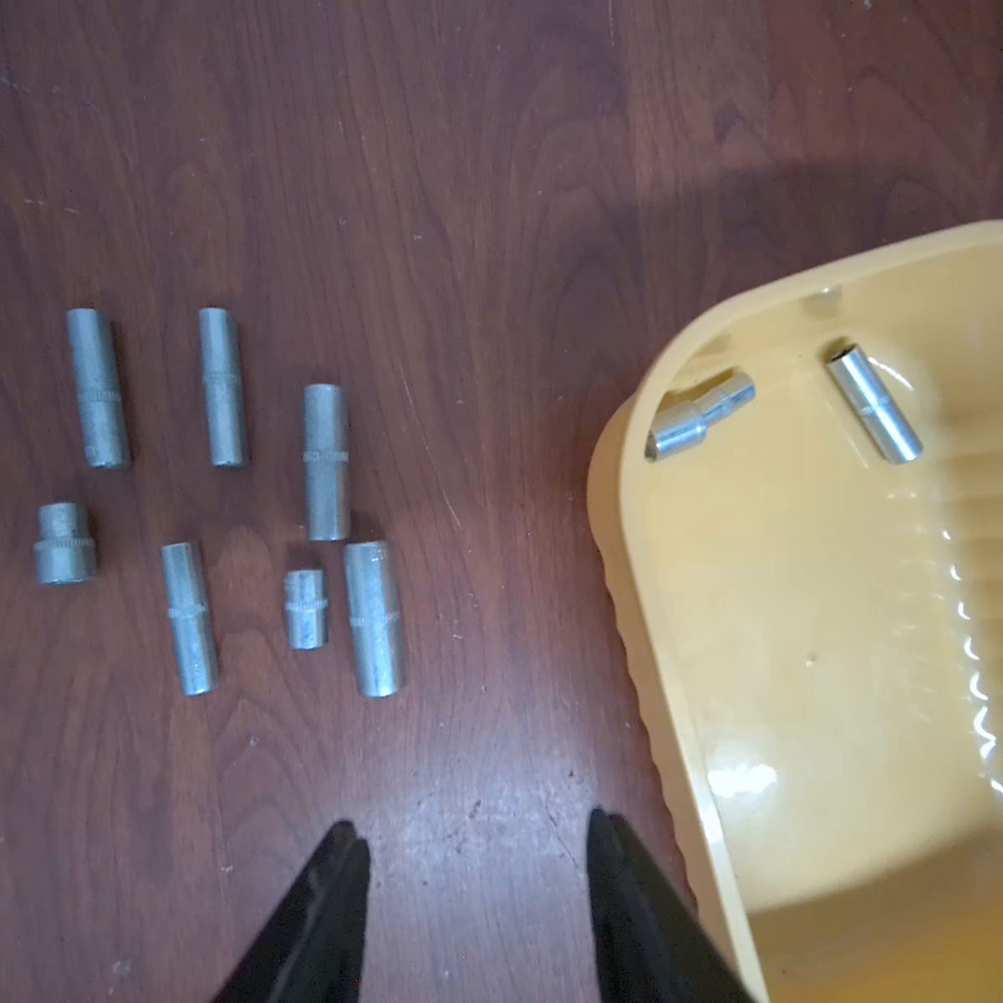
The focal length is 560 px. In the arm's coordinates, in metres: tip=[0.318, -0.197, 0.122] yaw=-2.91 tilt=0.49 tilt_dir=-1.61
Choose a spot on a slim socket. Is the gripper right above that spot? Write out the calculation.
Slim socket: pixel (86, 322)
Where the gripper would land: (446, 655)
Offset right in the picture ≈ -0.114 m
Offset up in the picture ≈ 0.106 m
Picture right, in the arm's axes = (cos(yaw), sin(yaw)) = (cos(-2.91), sin(-2.91)) = (-0.973, -0.230)
Picture up, in the arm's axes = (-sin(yaw), cos(yaw)) = (0.230, -0.973)
Move = offset right × picture right + offset up × picture up = -0.114 × (-0.973, -0.230) + 0.106 × (0.230, -0.973) = (0.135, -0.077) m
New position = tip + move = (0.318, -0.197) + (0.135, -0.077) = (0.453, -0.274) m
Distance to move = √(0.135² + (-0.077)²) = 0.155 m
Lined up (within 0.02 m)? 0.155 ≥ 0.02, so no
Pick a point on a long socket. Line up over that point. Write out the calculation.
Long socket: pixel (180, 555)
Where the gripper would land: (446, 655)
Offset right in the picture ≈ -0.087 m
Offset up in the picture ≈ 0.037 m
Picture right, in the arm's axes = (cos(yaw), sin(yaw)) = (cos(-2.91), sin(-2.91)) = (-0.973, -0.230)
Picture up, in the arm's axes = (-sin(yaw), cos(yaw)) = (0.230, -0.973)
Move = offset right × picture right + offset up × picture up = -0.087 × (-0.973, -0.230) + 0.037 × (0.230, -0.973) = (0.093, -0.016) m
New position = tip + move = (0.318, -0.197) + (0.093, -0.016) = (0.411, -0.213) m
Distance to move = √(0.093² + (-0.016)²) = 0.094 m
Lined up before the move (within 0.02 m)? 0.094 ≥ 0.02, so no
